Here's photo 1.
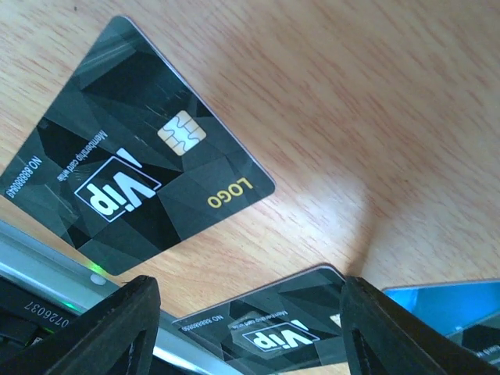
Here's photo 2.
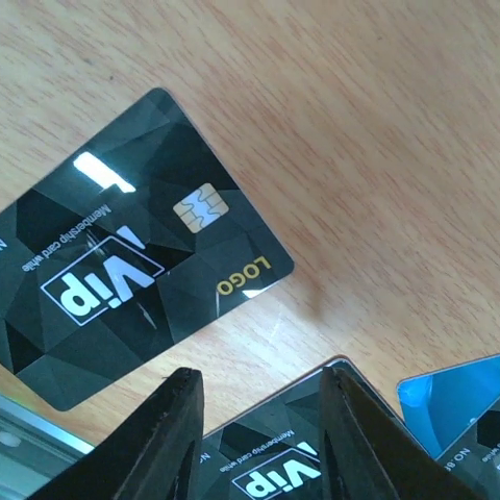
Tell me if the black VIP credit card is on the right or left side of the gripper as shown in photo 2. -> left
